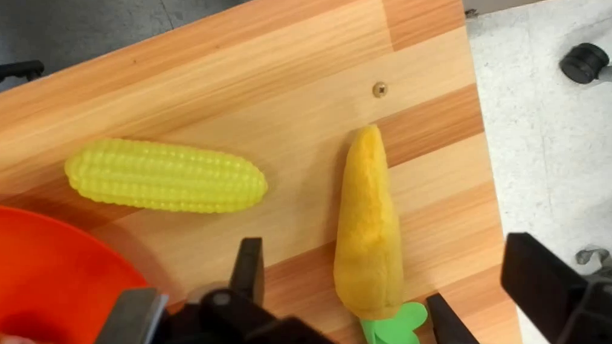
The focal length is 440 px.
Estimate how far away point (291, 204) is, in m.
0.249
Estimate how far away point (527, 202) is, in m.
0.876
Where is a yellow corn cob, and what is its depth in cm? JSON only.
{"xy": [125, 172], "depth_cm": 19.8}
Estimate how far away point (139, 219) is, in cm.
23.7
